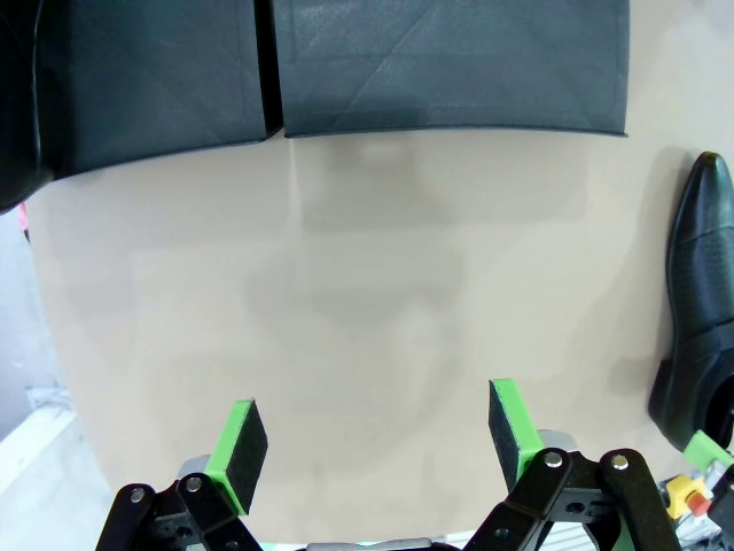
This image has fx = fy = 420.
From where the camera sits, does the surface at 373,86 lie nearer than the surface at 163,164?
yes
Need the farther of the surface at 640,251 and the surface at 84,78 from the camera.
surface at 640,251
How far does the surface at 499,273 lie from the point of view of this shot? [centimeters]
30.8
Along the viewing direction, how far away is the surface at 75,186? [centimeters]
28.0
